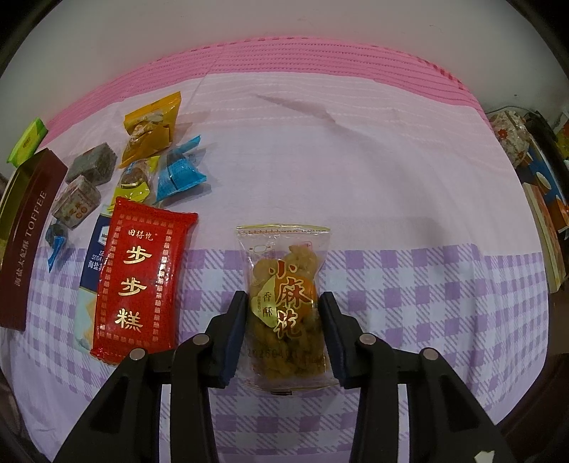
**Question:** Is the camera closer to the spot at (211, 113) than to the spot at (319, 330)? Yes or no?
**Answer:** no

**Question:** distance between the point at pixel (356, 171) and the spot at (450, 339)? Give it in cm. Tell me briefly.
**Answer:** Straight line: 15 cm.

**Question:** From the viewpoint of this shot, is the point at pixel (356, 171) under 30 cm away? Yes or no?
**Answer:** yes

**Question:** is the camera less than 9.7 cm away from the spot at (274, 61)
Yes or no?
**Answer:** no

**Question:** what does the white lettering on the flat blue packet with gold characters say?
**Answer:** That packet is red, not blue, and the characters are gold with no clear white lettering.

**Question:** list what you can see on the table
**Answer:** A clear pouch of brownish food, a red packet with gold characters, a blue packet, small yellow and blue wrapped items, two small grey blocks, a dark box and something bright green, all on a patterned cloth.

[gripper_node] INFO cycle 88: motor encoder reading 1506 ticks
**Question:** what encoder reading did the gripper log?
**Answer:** 1506 ticks

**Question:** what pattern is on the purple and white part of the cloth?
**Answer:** Checked

